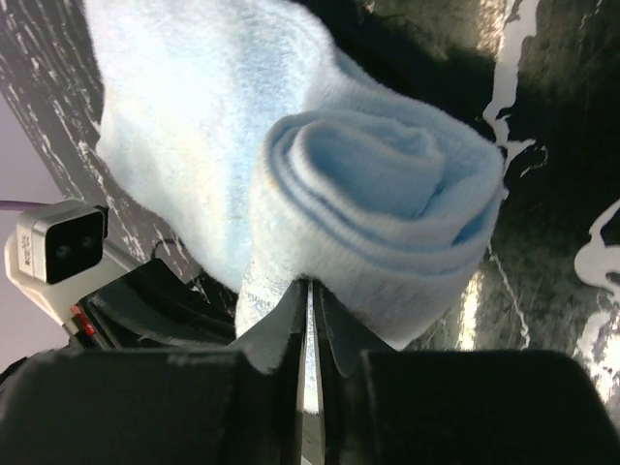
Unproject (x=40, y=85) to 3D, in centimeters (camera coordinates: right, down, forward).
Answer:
(-26.4, -14.5, 36.1)

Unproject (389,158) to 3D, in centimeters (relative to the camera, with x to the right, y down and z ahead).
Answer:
(2.0, -2.1, 10.2)

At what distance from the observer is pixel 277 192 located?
108 millimetres

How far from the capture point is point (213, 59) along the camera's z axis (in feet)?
0.439

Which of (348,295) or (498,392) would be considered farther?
(348,295)

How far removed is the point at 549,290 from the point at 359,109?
3.08 inches

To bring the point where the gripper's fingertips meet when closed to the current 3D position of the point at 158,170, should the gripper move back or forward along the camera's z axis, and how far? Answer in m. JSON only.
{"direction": "forward", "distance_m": 0.051}

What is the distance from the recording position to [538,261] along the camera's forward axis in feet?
0.363

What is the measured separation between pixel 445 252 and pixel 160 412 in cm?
9.0

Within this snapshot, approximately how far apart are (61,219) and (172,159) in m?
0.085

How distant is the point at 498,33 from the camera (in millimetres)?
88

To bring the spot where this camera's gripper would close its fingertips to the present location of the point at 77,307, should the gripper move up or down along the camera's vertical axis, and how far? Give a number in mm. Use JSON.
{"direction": "down", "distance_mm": 22}

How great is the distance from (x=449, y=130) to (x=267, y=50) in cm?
6.3

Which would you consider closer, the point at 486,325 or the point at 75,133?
the point at 486,325

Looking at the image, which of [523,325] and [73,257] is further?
[73,257]

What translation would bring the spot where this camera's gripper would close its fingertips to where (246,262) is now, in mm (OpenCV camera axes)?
(-32, -7, 41)

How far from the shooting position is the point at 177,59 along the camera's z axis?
14.4 centimetres

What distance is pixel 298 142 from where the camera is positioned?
4.23 inches

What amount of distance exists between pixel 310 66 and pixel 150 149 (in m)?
0.114

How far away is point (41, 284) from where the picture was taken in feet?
0.722

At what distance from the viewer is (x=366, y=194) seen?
4.14 inches

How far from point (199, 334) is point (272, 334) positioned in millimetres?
157

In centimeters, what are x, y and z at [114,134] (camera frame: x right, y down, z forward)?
(-10.8, -5.6, 20.5)

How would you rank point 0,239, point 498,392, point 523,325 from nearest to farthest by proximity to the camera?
point 498,392, point 523,325, point 0,239

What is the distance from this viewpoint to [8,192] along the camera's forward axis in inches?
22.21

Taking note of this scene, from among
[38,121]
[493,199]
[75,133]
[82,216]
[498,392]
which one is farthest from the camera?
[38,121]

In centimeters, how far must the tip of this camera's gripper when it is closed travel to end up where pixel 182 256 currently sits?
22.2
